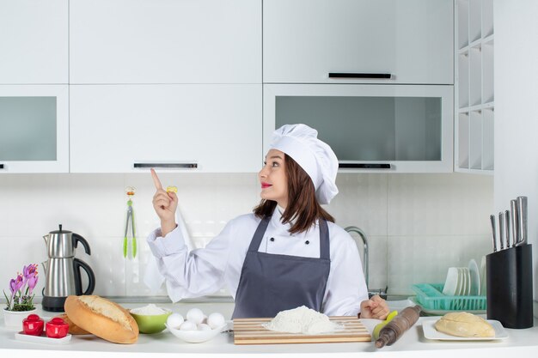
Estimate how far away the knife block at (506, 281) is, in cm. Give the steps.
Opposite edges: (512, 246), (514, 328)
Actual size ≈ 20.0 cm
Size in the image = sqrt((514 - 512)^2 + (328 - 246)^2) = 82 px
Focal length ≈ 670 px
Distance from the camera = focal length * actual size / size in the image = 670 * 20.0 / 82 = 163.4 cm
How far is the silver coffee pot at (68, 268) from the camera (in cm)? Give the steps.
Opposite edges: (61, 224), (60, 312)
Actual size ≈ 37.4 cm
Size in the image = sqrt((61 - 60)^2 + (312 - 224)^2) = 88 px
Distance from the camera = focal length * actual size / size in the image = 670 * 37.4 / 88 = 284.8 cm
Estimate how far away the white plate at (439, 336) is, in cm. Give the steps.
Opposite edges: (422, 329), (506, 331)
Actual size ≈ 18.4 cm
Size in the image = sqrt((506 - 422)^2 + (331 - 329)^2) = 84 px
Distance from the camera = focal length * actual size / size in the image = 670 * 18.4 / 84 = 146.8 cm
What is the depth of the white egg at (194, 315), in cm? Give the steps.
Opposite edges: (187, 312), (204, 319)
Actual size ≈ 4.0 cm
Size in the image = sqrt((204 - 187)^2 + (319 - 312)^2) = 18 px
Distance from the camera = focal length * actual size / size in the image = 670 * 4.0 / 18 = 148.9 cm
